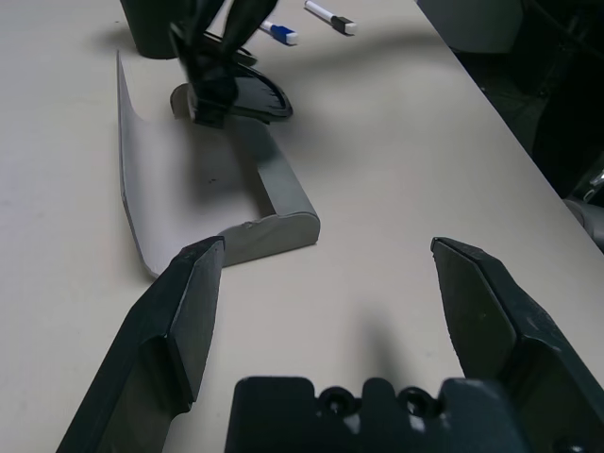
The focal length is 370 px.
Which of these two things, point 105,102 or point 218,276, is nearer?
point 218,276

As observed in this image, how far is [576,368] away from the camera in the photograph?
0.068 meters

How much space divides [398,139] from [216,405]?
0.203m

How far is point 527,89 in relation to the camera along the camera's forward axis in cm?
240.5

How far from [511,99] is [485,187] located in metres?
2.489

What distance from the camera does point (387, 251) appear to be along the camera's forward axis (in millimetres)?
187

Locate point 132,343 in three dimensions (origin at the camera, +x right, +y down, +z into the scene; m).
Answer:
(-0.034, 0.024, 0.074)

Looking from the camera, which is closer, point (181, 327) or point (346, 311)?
point (181, 327)

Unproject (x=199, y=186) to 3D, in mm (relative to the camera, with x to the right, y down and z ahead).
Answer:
(-62, -22, 220)

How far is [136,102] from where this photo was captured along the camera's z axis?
0.294 m

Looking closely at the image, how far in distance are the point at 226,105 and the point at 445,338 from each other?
0.146 m

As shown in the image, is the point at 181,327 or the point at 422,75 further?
the point at 422,75

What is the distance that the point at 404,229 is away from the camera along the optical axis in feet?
0.652

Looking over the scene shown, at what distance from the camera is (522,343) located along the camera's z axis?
0.074 metres

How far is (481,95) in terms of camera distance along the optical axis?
1.006ft

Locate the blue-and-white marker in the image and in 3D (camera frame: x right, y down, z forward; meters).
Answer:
[278,33], at (-0.025, -0.199, 0.387)

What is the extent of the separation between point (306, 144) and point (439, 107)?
118mm

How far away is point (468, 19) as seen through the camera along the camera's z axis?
8.048ft
